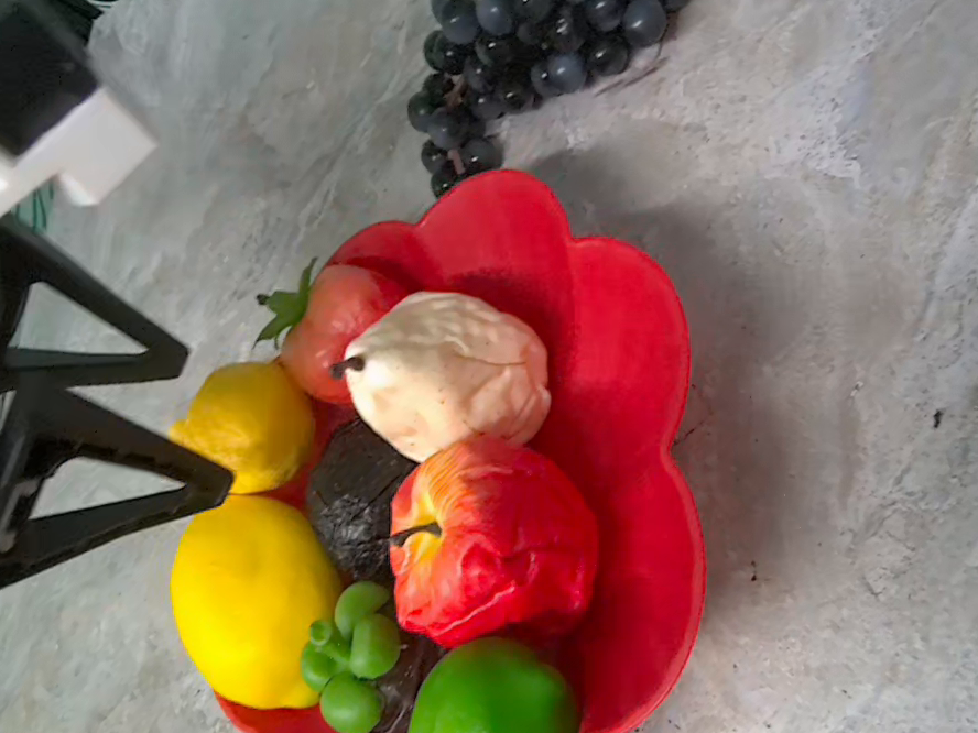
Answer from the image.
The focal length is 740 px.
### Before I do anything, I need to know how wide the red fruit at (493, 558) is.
around 7.2 cm

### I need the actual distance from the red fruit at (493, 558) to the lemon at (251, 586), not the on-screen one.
around 11.4 cm

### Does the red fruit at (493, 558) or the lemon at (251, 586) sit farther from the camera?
the lemon

